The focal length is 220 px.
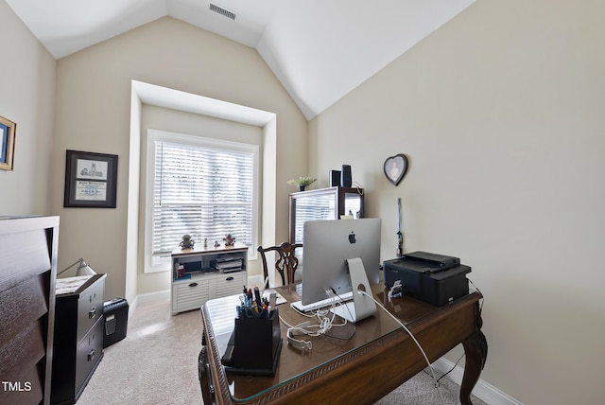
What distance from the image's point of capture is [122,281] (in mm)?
2361

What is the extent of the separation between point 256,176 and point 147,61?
77.4 inches

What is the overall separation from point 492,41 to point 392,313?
1.88 meters

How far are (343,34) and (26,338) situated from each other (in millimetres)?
3001

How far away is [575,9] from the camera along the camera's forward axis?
3.87 ft

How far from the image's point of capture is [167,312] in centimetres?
267

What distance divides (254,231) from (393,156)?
2.51 meters

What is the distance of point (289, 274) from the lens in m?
1.95

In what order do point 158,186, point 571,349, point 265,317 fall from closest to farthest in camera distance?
point 265,317, point 571,349, point 158,186

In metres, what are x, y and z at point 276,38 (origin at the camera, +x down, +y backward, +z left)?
(-2.08, -2.79, 0.33)

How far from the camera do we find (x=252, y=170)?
371 cm

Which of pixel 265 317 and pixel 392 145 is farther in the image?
pixel 392 145

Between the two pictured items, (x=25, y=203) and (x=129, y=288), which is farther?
(x=129, y=288)

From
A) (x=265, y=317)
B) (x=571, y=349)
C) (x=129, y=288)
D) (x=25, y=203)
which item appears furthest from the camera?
(x=129, y=288)

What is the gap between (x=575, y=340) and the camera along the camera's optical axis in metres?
1.17

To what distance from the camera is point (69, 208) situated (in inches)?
86.1

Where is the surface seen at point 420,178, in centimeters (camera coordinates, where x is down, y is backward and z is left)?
(-21, -188, -101)

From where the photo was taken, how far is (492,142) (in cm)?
147

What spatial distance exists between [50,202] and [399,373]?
3177 mm

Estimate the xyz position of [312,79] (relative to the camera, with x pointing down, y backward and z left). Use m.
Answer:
(-1.62, -2.90, -0.13)

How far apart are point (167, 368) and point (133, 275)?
1486 millimetres

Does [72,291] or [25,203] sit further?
[25,203]

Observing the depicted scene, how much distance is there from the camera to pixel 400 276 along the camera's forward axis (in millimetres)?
1333
